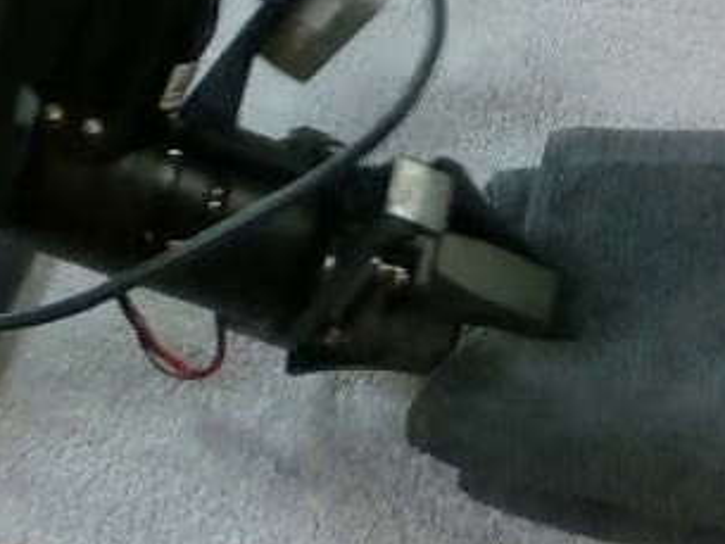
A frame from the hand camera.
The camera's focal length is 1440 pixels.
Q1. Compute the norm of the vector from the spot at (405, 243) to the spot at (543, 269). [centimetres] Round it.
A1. Around 6 centimetres.

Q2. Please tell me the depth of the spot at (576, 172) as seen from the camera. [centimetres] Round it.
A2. Around 54 centimetres.

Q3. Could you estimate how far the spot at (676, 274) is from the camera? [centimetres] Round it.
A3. Around 52 centimetres.

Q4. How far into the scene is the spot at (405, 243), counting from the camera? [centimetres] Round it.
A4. Around 43 centimetres.

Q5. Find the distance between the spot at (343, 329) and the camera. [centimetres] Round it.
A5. Around 46 centimetres.

